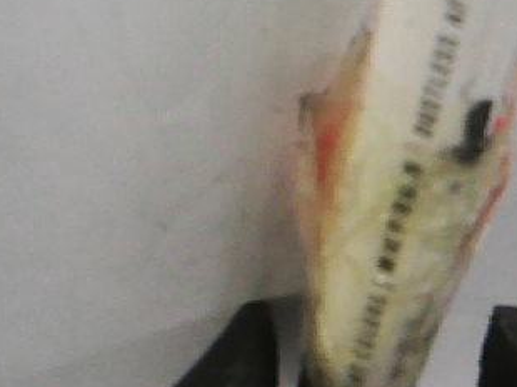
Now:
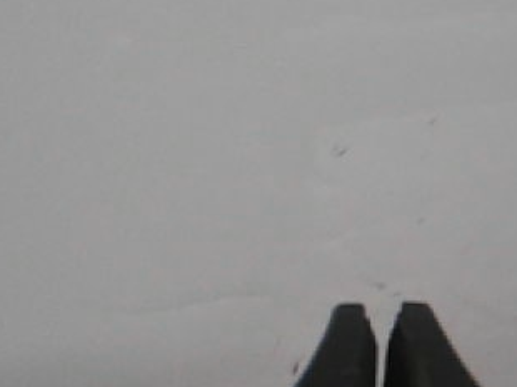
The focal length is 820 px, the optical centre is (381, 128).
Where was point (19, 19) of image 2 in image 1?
out of view
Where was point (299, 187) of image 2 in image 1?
out of view
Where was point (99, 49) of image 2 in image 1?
out of view
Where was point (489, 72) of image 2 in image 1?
out of view
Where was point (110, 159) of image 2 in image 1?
out of view
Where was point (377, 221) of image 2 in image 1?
out of view
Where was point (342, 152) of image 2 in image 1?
out of view
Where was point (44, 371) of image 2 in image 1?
out of view
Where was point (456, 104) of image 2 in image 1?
out of view
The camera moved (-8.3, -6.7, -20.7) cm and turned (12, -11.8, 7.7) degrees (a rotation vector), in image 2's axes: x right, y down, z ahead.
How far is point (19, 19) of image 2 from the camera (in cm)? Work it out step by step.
Same point in image 1: out of view, so can't triangulate
Estimated depth ≈ 23.0 cm
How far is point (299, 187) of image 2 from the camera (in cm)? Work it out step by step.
Same point in image 1: out of view, so can't triangulate
Estimated depth ≈ 26.1 cm
